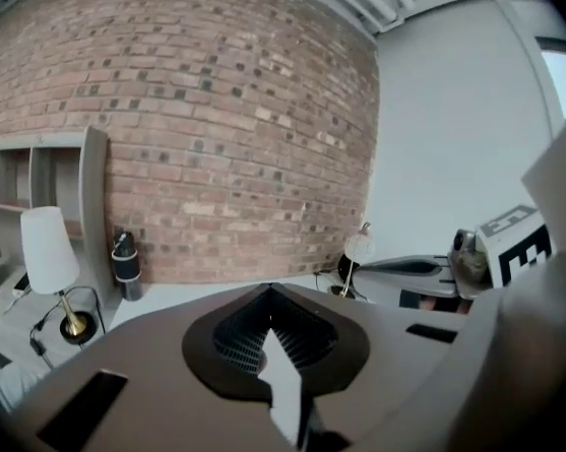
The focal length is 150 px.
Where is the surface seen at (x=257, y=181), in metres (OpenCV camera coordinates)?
(-0.101, -0.179, 0.590)

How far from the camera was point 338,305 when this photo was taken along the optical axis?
7.3cm

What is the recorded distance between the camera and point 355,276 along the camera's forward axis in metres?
0.16

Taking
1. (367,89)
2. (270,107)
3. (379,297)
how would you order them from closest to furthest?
1. (379,297)
2. (270,107)
3. (367,89)

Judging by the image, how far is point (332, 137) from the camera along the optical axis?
2.282 ft

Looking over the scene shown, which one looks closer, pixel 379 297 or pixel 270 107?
pixel 379 297

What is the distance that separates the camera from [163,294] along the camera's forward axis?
483mm

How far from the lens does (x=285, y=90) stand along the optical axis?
0.51 m

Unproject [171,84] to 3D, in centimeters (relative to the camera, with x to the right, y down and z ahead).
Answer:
(-37.9, -48.4, 31.6)

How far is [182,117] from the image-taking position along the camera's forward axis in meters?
0.38

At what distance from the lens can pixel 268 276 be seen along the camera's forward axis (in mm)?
768

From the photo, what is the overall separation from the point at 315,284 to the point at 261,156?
2.274 ft

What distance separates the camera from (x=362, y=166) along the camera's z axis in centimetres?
85.9

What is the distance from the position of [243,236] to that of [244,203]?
0.460 feet

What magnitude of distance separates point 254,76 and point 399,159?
0.92 metres

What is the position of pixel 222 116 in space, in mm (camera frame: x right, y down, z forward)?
(-215, -394, 443)

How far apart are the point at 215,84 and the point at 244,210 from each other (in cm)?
50.4

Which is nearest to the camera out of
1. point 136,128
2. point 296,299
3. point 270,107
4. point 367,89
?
point 296,299

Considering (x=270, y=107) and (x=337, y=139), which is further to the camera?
(x=337, y=139)

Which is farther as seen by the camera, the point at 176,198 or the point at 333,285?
the point at 333,285

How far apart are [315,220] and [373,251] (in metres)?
0.33

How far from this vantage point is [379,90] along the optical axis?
76.7cm

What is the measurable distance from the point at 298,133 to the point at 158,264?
0.81 metres
